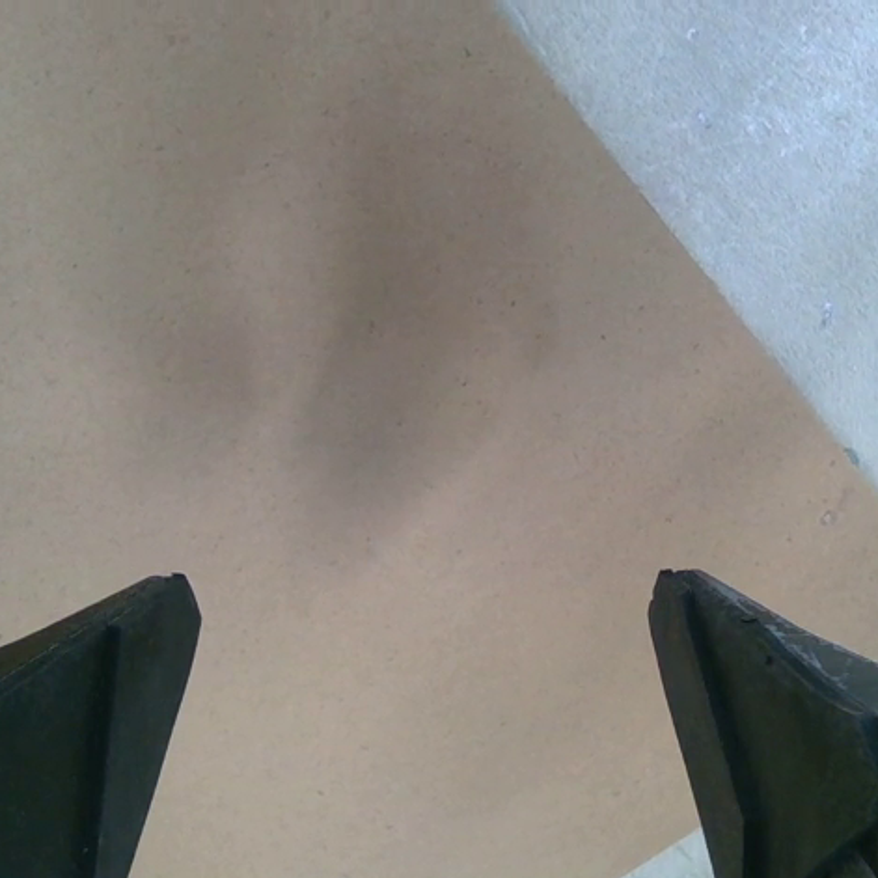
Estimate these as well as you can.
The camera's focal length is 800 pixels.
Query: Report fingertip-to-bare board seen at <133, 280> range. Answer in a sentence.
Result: From the fingertips, the distance to the bare board seen at <133, 280> comes to 91 millimeters.
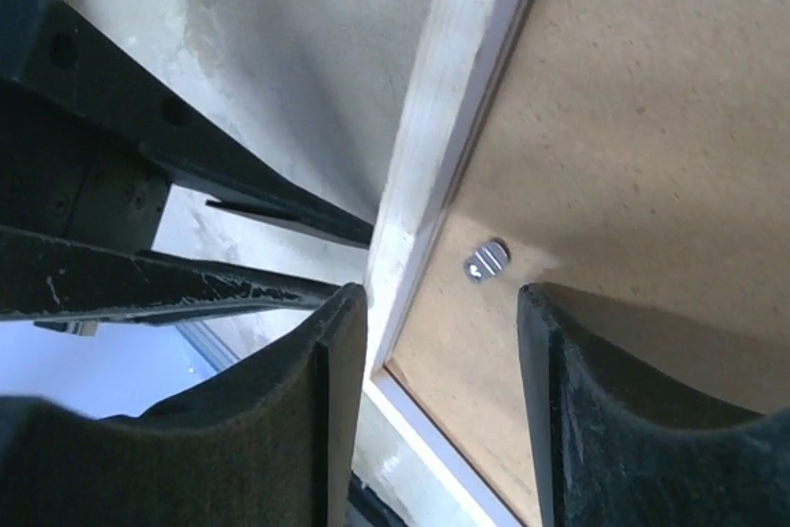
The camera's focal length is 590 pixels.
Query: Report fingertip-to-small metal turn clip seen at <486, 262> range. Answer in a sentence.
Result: From the fingertips, the distance to the small metal turn clip seen at <486, 262> comes to 20 millimeters.
